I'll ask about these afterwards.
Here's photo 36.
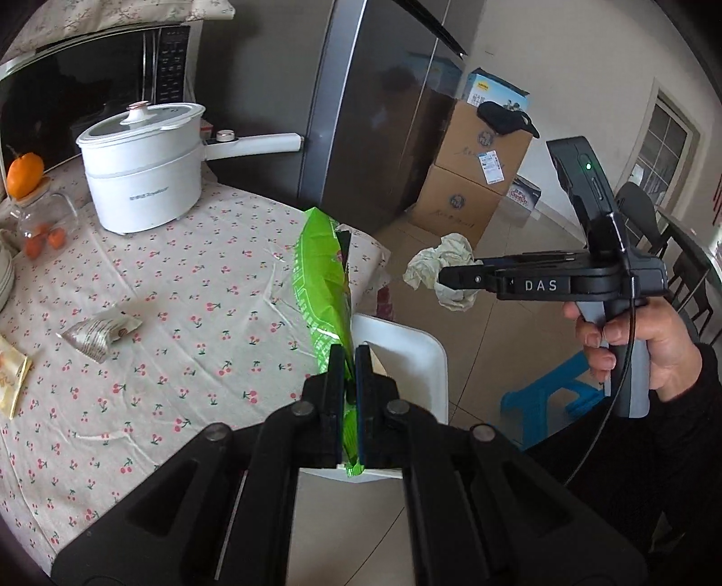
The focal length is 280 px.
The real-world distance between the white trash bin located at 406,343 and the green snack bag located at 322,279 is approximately 12.4 inches.
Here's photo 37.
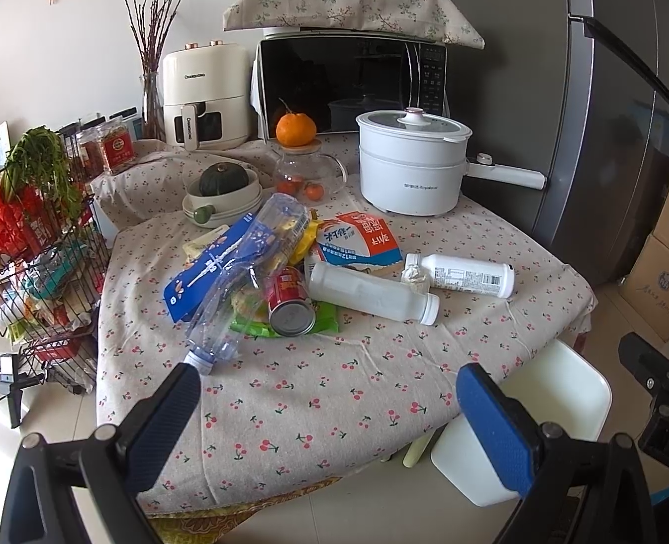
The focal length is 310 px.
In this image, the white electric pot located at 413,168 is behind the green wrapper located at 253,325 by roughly 6.0 inches.
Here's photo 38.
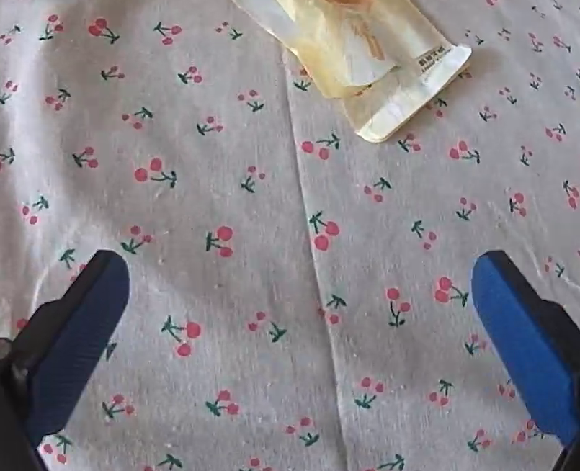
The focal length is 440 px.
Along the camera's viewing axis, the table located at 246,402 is 6.4 inches out.
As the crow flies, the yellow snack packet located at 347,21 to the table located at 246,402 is 7.2 inches.
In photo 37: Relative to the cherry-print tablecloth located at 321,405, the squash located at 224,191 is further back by 10.1 inches.
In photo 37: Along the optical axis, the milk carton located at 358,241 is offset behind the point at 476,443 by 4.8 inches.
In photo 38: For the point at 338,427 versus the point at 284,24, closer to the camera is the point at 338,427.
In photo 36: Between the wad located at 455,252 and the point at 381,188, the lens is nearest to the wad located at 455,252.
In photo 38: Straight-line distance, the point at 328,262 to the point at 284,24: 4.8 inches.
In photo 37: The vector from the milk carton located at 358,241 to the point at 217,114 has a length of 20.1 inches.
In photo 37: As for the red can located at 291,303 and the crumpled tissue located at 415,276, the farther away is the crumpled tissue.
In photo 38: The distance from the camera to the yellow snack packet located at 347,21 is 8.1 inches.
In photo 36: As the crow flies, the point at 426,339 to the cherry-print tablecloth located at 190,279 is 13.7 inches.
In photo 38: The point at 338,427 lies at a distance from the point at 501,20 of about 10.5 inches.
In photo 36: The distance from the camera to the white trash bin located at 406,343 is 16.6 inches.
